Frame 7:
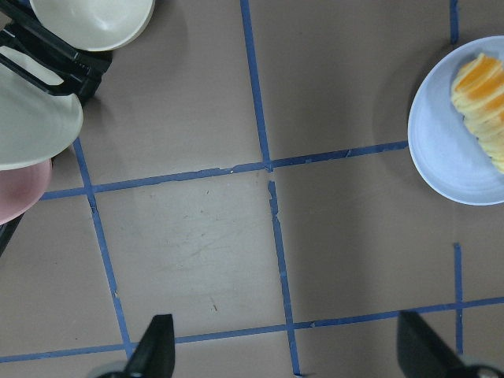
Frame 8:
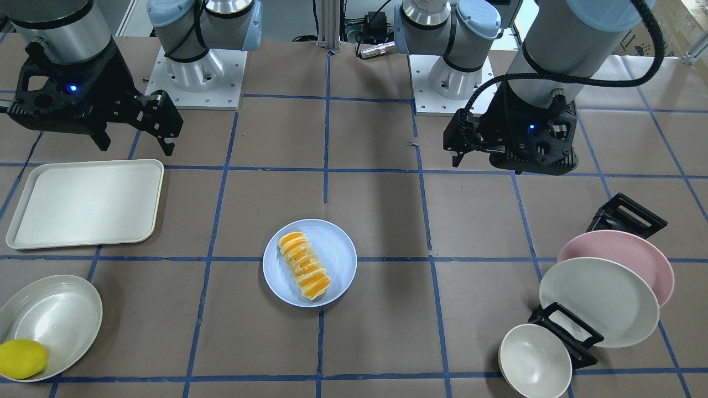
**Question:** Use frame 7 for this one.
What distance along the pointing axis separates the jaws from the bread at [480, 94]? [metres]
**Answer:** Approx. 0.261 meters

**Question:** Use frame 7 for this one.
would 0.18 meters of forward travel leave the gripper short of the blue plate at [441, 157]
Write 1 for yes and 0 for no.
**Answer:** 1

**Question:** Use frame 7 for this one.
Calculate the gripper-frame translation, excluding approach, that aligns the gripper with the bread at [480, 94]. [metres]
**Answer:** Right by 0.241 meters and up by 0.138 meters

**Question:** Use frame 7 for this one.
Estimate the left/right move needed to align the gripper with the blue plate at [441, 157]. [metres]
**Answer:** Right by 0.225 meters

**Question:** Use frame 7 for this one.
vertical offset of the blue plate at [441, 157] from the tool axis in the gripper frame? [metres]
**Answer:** Up by 0.066 meters

